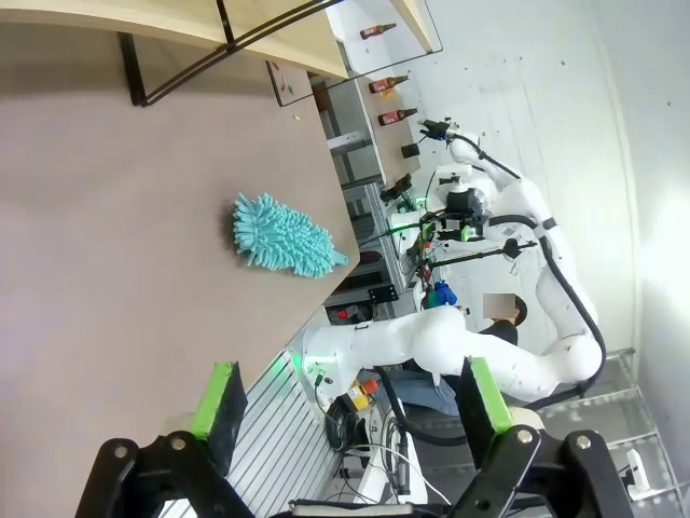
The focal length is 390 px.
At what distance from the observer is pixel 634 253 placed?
107.53 inches

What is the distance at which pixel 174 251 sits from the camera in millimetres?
462

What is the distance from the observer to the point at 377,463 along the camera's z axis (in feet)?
3.32

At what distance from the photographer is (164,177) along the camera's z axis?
1.510 feet

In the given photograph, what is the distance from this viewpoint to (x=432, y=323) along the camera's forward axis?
851 millimetres

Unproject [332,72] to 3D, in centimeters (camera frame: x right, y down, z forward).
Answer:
(-2.3, -34.4, 64.5)

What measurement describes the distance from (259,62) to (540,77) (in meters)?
2.75

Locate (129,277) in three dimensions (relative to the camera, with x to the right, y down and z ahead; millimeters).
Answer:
(-240, 14, 392)

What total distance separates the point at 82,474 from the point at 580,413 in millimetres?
3497

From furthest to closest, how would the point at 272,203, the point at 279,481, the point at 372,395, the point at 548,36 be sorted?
the point at 548,36, the point at 372,395, the point at 279,481, the point at 272,203

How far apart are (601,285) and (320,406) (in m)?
3.03

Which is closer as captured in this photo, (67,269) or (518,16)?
(67,269)

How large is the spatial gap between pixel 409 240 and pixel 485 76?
166.2 cm

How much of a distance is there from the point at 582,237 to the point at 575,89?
1.23 m

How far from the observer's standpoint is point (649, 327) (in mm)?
2620

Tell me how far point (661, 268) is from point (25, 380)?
3462 mm

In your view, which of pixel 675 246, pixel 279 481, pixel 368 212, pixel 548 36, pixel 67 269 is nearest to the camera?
pixel 67 269

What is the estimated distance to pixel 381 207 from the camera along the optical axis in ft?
6.27

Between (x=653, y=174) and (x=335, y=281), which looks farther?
(x=653, y=174)

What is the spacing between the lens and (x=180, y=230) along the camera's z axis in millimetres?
477

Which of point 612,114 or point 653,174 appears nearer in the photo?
point 653,174

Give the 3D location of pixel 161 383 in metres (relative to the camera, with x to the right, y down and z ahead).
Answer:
(-0.211, 0.136, 0.401)

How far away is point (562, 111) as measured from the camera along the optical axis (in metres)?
2.62
